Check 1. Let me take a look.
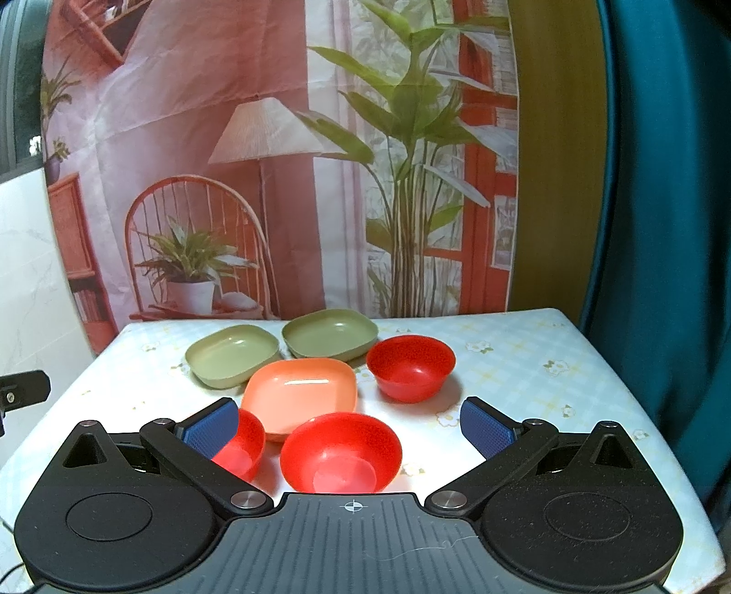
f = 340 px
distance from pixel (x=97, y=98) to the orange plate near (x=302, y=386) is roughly 33.9 in
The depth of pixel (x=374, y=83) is 20.0 in.
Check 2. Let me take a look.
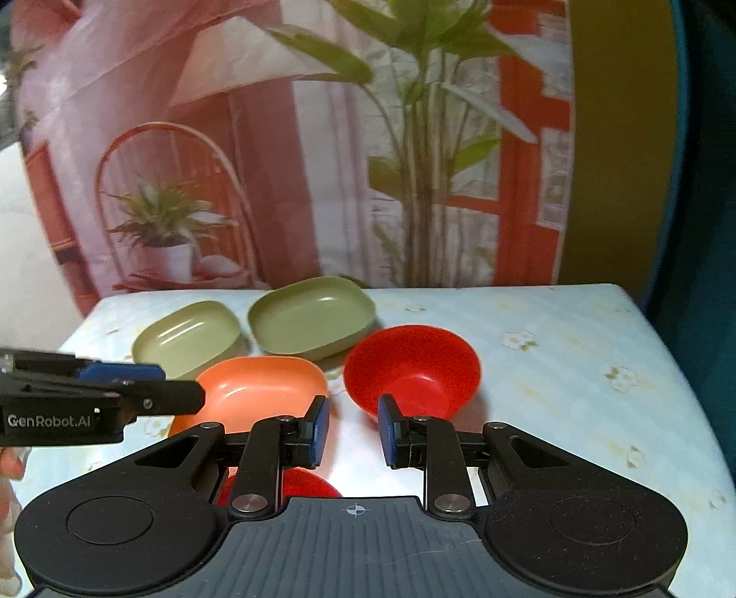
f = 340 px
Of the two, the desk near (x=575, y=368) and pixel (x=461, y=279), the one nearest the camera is the desk near (x=575, y=368).
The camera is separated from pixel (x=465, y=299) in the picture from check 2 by 17.7 in.
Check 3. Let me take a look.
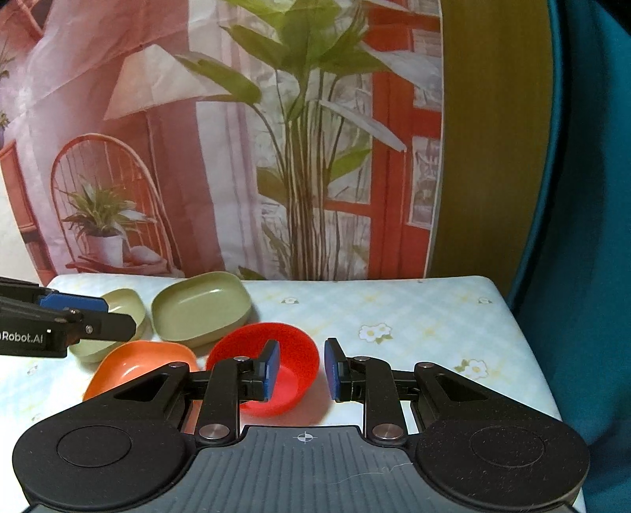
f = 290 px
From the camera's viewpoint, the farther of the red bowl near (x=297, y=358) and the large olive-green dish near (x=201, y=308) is the large olive-green dish.
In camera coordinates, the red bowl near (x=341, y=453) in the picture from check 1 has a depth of 13.9 in.
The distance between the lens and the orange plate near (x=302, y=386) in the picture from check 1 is 18.4 in.
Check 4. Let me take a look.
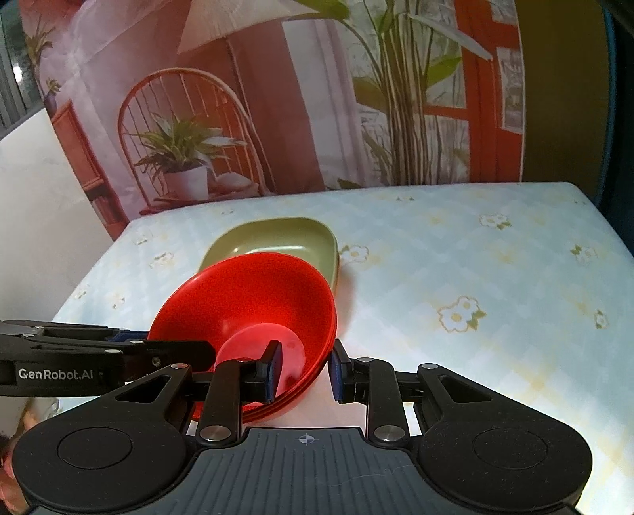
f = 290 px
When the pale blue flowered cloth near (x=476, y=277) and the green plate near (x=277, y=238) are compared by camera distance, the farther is the green plate.
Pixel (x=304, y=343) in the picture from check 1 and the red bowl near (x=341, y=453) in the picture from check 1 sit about 9.9 in from each other.
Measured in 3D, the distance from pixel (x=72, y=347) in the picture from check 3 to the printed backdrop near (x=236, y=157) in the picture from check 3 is 15.9 in.
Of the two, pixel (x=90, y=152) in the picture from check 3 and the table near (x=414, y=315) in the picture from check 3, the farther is pixel (x=90, y=152) in the picture from check 3.
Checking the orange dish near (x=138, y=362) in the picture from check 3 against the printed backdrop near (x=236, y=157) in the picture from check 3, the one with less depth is the orange dish.
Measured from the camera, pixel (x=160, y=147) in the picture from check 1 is 23.6 in away.
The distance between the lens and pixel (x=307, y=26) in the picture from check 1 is 18.1 in.
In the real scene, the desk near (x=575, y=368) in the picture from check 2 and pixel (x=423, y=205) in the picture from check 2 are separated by 11.9 in, point to point.
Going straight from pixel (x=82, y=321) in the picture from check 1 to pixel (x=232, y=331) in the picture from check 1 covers 28.2 in.
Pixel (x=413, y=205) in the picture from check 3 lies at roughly 17.3 in from the camera.
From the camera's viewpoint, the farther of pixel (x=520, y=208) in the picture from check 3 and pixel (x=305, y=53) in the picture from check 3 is pixel (x=520, y=208) in the picture from check 3.
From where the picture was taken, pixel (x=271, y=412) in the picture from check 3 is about 10.3 in away.
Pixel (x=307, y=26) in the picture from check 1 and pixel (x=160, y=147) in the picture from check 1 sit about 15.8 in from each other.
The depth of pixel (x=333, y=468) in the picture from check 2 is 10.5 in.
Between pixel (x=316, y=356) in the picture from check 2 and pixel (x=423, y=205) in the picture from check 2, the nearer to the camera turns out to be pixel (x=316, y=356) in the picture from check 2.
